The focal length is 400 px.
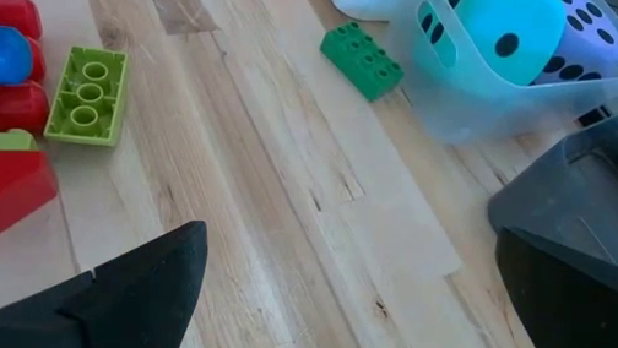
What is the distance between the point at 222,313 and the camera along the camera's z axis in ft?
0.695

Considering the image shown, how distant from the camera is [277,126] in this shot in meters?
0.280

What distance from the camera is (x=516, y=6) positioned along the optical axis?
0.874 ft

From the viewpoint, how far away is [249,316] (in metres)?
0.215

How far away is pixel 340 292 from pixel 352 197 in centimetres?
6.5

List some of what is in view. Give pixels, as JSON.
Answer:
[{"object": "clear bin", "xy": [462, 115]}]

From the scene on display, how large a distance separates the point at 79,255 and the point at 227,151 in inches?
4.00

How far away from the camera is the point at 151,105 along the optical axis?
0.259 meters

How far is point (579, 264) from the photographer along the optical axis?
0.080 m

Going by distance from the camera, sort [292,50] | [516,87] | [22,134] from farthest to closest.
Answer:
1. [292,50]
2. [516,87]
3. [22,134]

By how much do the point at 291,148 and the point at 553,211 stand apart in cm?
17.2

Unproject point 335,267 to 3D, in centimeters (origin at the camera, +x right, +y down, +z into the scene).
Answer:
(1.6, 5.7, 24.3)

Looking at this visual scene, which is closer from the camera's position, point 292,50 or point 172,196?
point 172,196

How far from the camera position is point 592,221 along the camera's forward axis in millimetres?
232

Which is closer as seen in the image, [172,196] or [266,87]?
[172,196]

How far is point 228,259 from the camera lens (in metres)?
0.226

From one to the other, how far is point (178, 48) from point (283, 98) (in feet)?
0.274

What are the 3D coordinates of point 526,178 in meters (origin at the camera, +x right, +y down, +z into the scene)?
(0.146, 0.003, 0.263)
